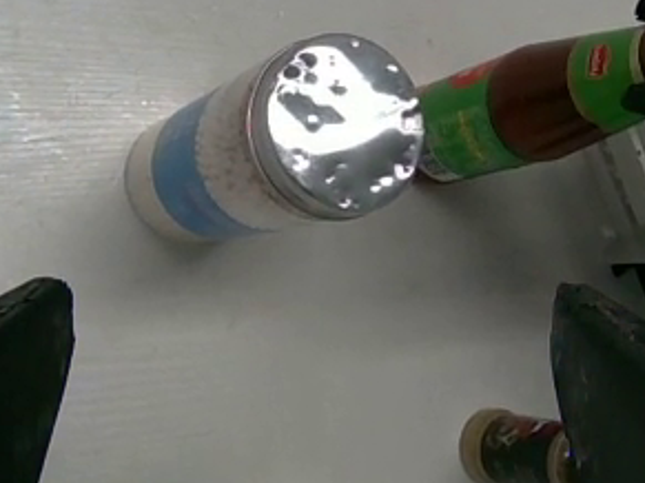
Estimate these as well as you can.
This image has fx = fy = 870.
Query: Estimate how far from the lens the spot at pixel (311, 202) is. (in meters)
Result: 0.265 meters
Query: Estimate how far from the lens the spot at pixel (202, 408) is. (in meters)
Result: 0.398 meters
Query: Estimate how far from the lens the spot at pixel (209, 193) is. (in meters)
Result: 0.307 meters
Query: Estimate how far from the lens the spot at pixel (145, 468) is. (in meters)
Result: 0.384 meters
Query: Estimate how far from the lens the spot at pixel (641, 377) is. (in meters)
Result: 0.104 meters
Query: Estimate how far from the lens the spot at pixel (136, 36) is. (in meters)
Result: 0.394 meters
